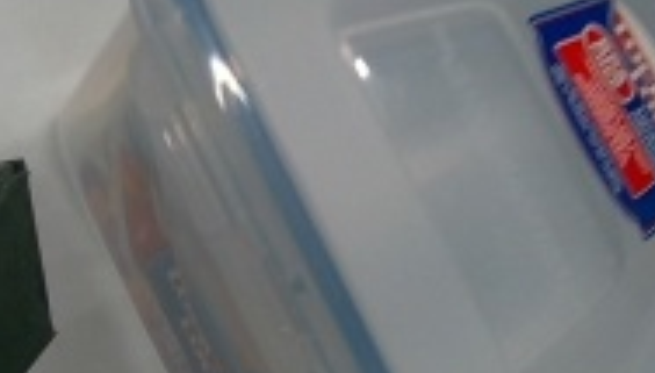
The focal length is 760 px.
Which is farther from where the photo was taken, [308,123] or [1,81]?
[1,81]

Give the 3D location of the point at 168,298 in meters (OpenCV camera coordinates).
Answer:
(-0.029, 0.021, 0.138)

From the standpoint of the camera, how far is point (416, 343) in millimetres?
109

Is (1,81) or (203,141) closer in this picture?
(203,141)

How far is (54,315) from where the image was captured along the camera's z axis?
148mm

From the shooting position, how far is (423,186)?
0.399ft

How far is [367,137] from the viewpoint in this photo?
11.8 cm

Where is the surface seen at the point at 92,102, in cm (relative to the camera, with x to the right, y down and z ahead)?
(-5.1, -1.8, 16.3)

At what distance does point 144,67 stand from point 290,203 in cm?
3.2

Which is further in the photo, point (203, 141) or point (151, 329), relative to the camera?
point (151, 329)

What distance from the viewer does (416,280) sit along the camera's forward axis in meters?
0.11

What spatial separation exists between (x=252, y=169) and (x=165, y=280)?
4.1 centimetres

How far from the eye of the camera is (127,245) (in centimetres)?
14.7

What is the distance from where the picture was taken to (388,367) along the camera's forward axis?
0.10 m

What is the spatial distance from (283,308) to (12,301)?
3.6cm

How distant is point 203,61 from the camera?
0.350 ft
